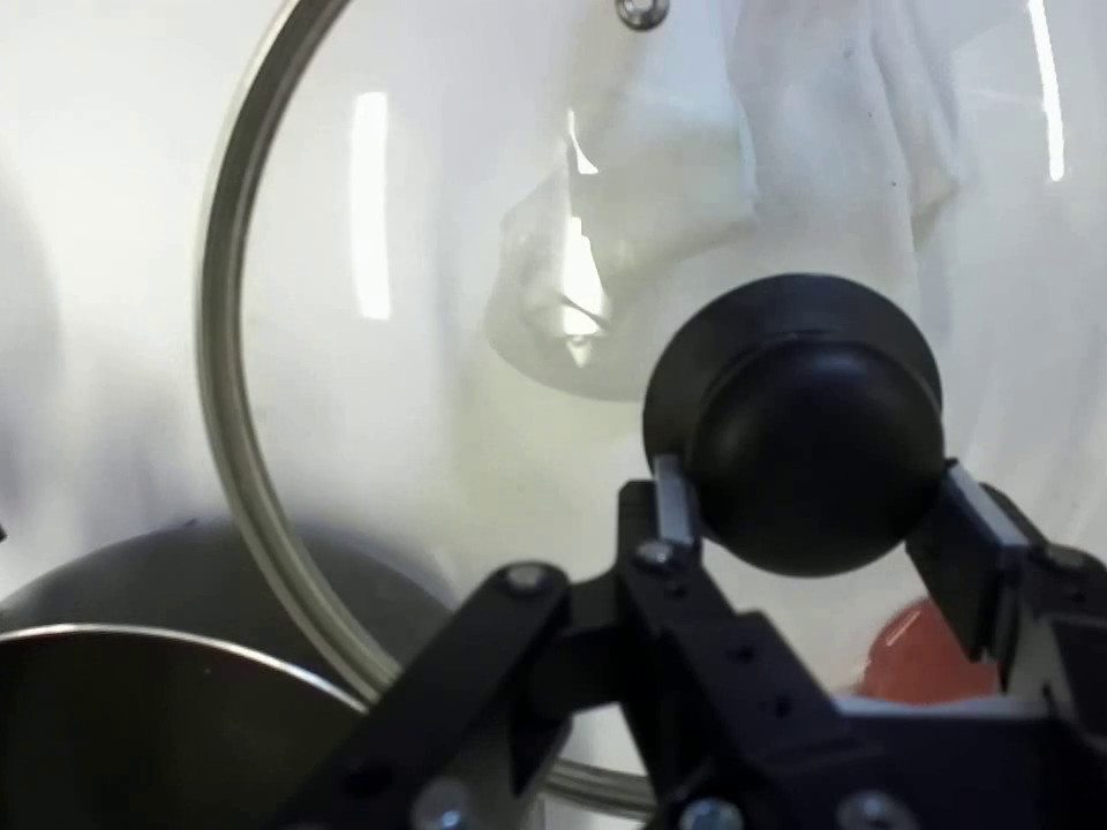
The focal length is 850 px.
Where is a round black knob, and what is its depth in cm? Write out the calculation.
Pixel: (812, 455)
Opposite edges: (713, 301), (896, 545)
Size in pixels = sqrt((896 - 713)^2 + (545 - 301)^2) = 305 px
True size: about 5.8 cm
Depth = focal length * true size / size in pixels = 850 * 5.8 / 305 = 16.2 cm
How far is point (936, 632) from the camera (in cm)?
33.5
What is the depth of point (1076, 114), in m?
0.31
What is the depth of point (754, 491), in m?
0.15
